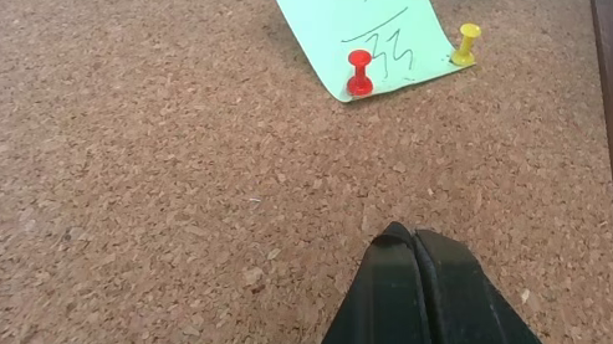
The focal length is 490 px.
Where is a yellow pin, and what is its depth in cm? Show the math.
Position in the image: (461, 57)
Edges: (461, 64), (470, 24)
Size in the image = sqrt((470 - 461)^2 + (64 - 24)^2) = 41 px
Actual size: about 1.3 cm
Depth = focal length * actual size / size in the image = 490 * 1.3 / 41 = 15.5 cm
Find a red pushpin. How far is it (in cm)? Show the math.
Position in the image: (359, 85)
Edges: (359, 50), (359, 96)
Size in the image = 96 - 50 = 46 px
Actual size: about 1.4 cm
Depth = focal length * actual size / size in the image = 490 * 1.4 / 46 = 14.9 cm
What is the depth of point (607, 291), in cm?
10.6
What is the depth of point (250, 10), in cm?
19.3
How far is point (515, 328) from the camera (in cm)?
7.3
